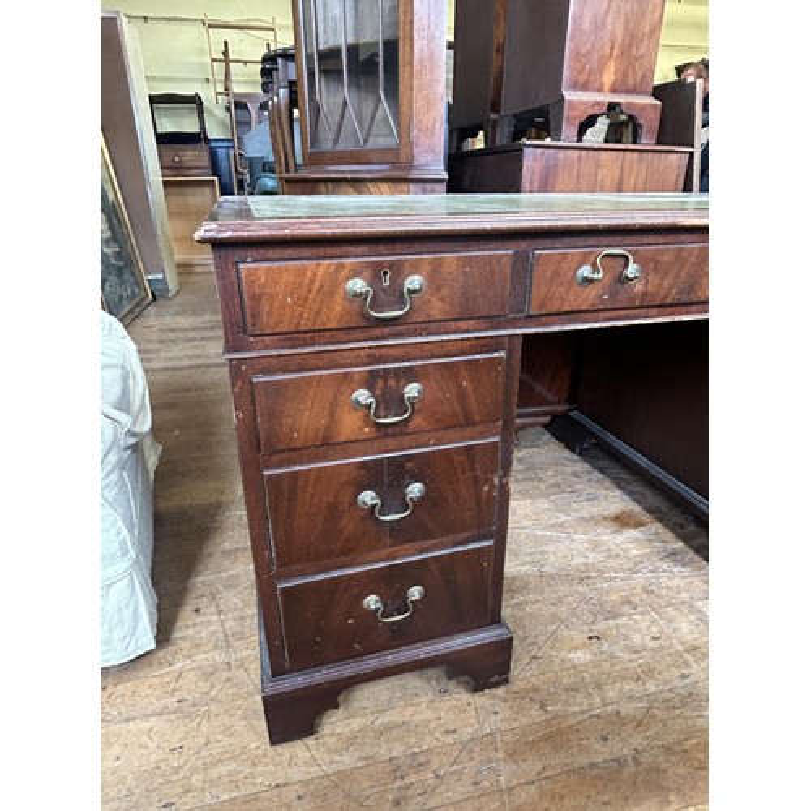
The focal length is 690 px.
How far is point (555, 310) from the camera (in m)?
0.938
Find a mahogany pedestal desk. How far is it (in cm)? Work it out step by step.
Pixel: (411, 404)
Edges: (270, 735), (508, 195)
Apparent span = sqrt((508 - 270)^2 + (735 - 195)^2) = 590 px
True span: about 81.3 cm
Distance = focal length * true span / apparent span = 690 * 81.3 / 590 = 95.1 cm
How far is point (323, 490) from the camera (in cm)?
95.4
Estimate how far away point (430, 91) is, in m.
1.455
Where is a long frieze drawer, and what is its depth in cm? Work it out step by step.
Pixel: (372, 291)
Edges: (242, 300), (508, 281)
Apparent span = sqrt((508 - 242)^2 + (300 - 281)^2) = 267 px
True span: about 33.4 cm
Distance = focal length * true span / apparent span = 690 * 33.4 / 267 = 86.3 cm
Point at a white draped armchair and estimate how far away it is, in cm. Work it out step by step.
Pixel: (124, 500)
Edges: (114, 318), (127, 659)
Apparent span = sqrt((127 - 114)^2 + (659 - 318)^2) = 341 px
True span: about 59.9 cm
Distance = focal length * true span / apparent span = 690 * 59.9 / 341 = 121.2 cm
